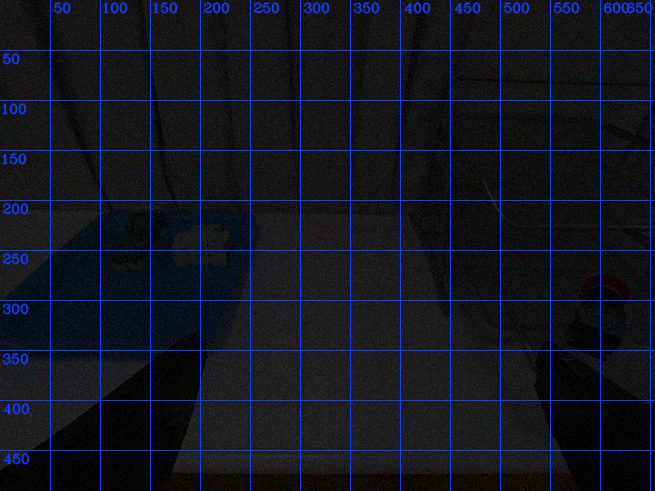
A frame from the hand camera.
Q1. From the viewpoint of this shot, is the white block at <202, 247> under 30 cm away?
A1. no

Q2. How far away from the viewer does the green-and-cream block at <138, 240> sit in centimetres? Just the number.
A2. 60.4

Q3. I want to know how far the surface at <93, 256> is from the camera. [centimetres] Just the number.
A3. 61.0

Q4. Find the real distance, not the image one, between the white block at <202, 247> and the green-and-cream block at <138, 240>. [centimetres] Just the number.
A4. 10.4

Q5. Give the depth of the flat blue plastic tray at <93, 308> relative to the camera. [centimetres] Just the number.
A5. 51.4

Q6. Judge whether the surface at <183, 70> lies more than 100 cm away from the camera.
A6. no

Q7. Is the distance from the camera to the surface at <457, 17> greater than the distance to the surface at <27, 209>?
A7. no

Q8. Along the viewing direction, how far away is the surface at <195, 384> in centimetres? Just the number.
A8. 9.6

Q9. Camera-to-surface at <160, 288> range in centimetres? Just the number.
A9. 55.1

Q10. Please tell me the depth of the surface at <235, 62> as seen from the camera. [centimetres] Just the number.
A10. 59.6

